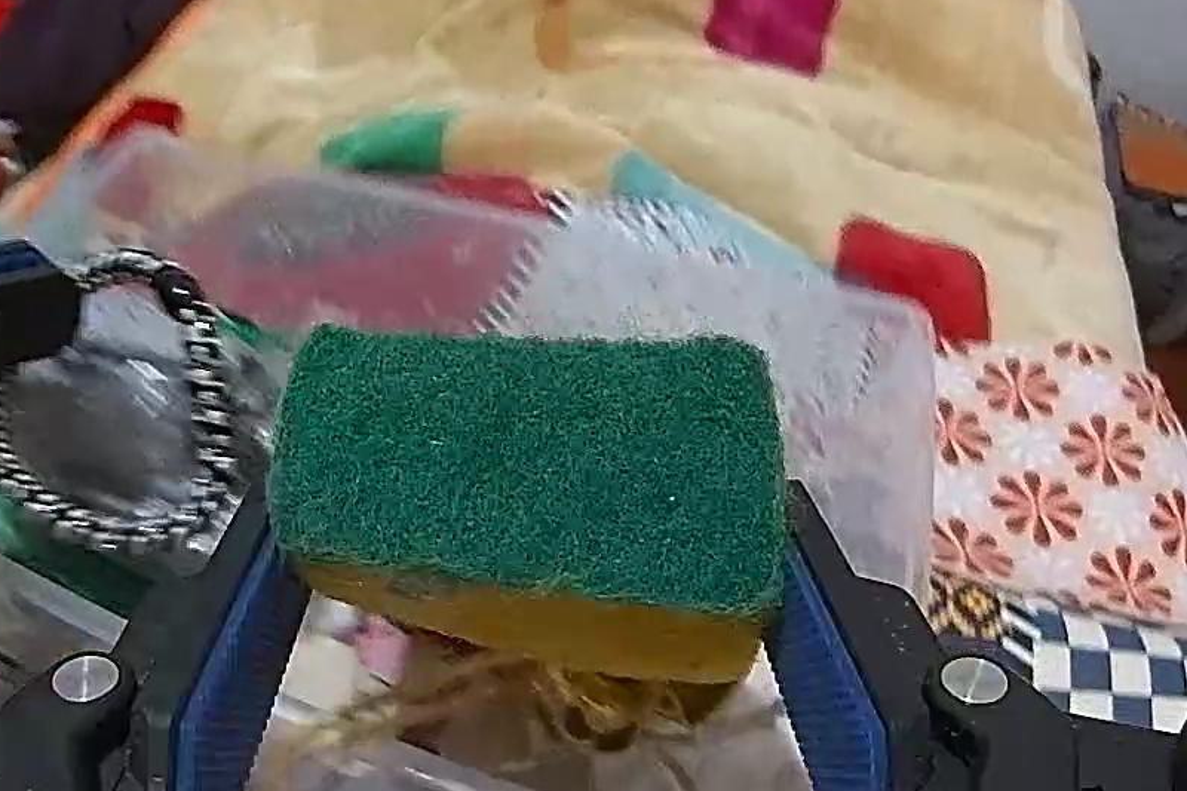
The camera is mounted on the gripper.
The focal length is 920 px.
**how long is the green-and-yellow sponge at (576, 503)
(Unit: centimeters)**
Somewhere around 5.8 cm.

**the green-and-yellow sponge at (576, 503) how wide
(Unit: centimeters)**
I'd put it at 3.8 cm.

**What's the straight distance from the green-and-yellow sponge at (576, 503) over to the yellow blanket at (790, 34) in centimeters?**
Just about 55.8 cm.

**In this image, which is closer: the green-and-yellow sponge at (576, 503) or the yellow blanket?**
I'd say the green-and-yellow sponge.

